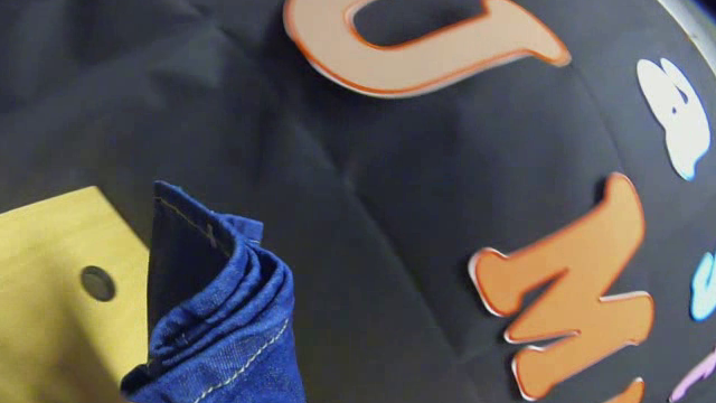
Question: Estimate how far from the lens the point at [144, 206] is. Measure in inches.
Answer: Approximately 19.8 in.

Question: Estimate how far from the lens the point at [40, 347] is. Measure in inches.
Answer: Approximately 8.8 in.

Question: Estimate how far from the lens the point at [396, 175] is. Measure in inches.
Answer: Approximately 18.7 in.

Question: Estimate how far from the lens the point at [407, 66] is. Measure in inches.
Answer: Approximately 16.9 in.

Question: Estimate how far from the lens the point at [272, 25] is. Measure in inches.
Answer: Approximately 16.9 in.

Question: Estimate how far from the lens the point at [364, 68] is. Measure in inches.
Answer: Approximately 17.1 in.

